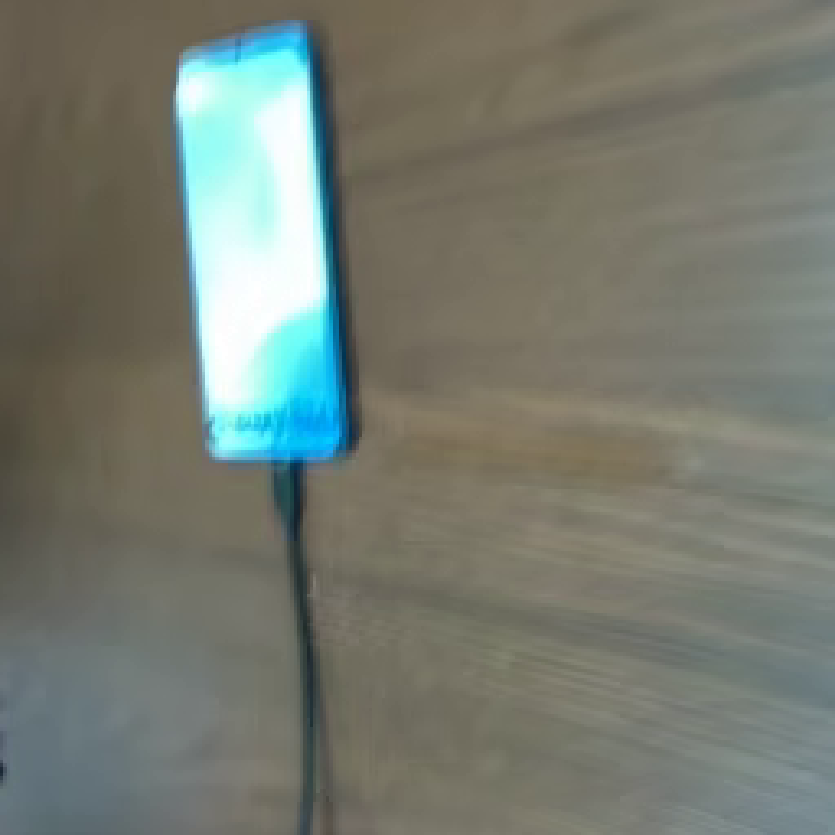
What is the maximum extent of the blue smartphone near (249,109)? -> 16.1 centimeters
